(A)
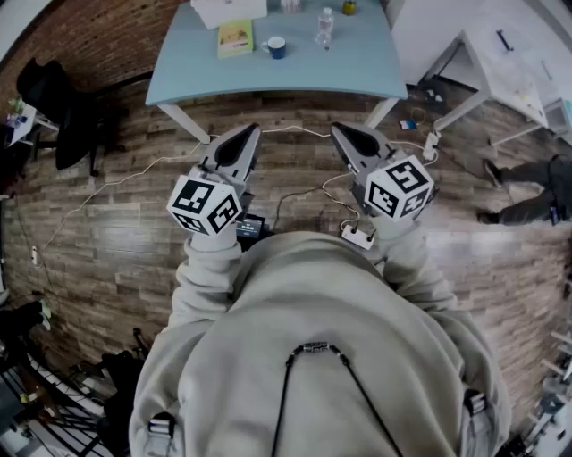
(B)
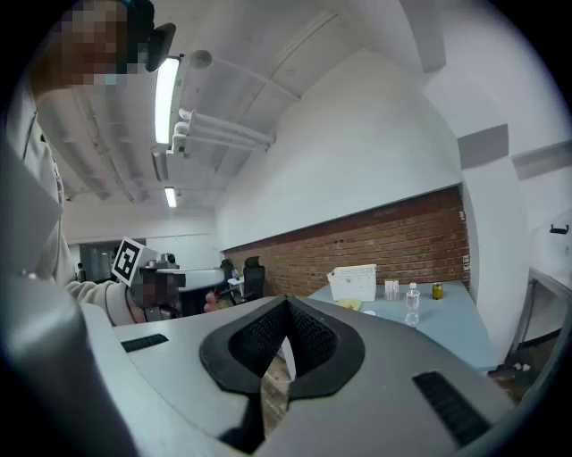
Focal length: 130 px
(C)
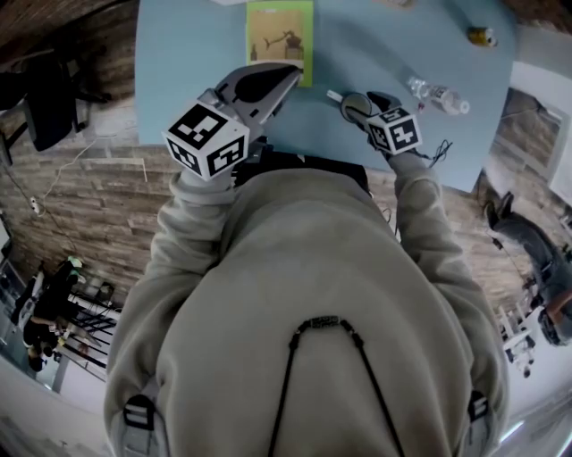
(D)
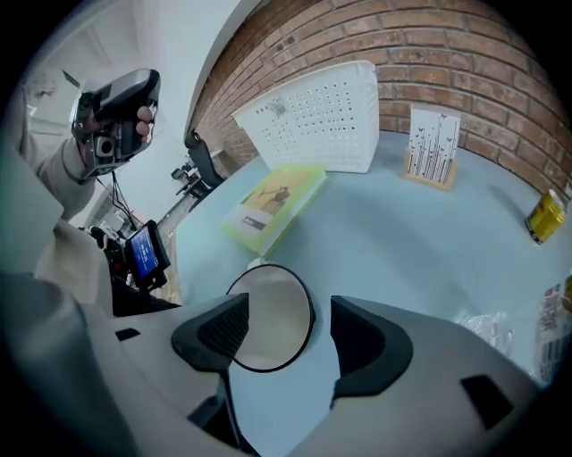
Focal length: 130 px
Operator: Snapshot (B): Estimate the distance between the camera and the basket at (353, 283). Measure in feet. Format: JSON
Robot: {"result_ft": 2.8}
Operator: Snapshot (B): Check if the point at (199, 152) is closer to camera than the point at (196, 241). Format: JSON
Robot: {"result": true}
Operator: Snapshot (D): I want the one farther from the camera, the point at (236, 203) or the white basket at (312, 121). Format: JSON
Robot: {"result": "point at (236, 203)"}
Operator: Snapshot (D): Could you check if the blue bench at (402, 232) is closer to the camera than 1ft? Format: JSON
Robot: {"result": true}
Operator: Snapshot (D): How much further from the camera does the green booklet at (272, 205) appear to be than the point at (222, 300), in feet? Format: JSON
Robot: {"result_ft": 0.6}
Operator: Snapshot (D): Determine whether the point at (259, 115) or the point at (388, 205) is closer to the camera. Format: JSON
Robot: {"result": "point at (388, 205)"}
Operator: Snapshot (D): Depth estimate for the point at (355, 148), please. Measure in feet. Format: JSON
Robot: {"result_ft": 0.8}
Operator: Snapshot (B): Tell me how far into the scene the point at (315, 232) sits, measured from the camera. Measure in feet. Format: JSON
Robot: {"result_ft": 5.1}
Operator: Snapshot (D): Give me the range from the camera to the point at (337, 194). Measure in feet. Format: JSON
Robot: {"result_ft": 0.9}
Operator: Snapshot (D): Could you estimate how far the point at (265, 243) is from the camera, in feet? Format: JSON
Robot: {"result_ft": 0.7}
